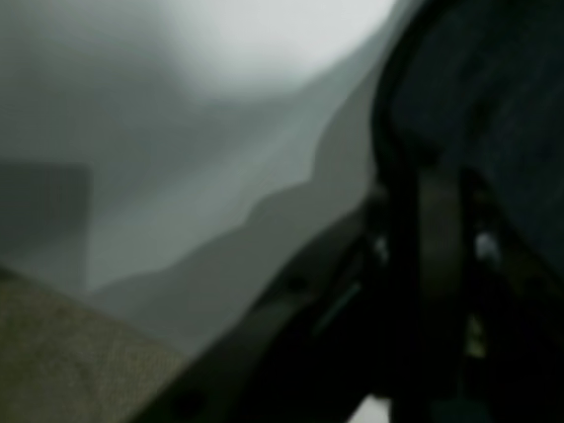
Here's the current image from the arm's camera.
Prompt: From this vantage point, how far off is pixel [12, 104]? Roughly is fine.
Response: 15 centimeters

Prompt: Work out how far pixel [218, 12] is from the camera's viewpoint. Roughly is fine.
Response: 14 centimeters

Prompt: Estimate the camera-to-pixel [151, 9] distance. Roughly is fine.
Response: 14 centimeters

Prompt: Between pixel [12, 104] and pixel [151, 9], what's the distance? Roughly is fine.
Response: 4 centimeters

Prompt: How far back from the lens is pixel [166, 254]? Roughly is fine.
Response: 15 centimeters

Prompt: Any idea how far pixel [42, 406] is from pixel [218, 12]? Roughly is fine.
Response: 85 centimeters

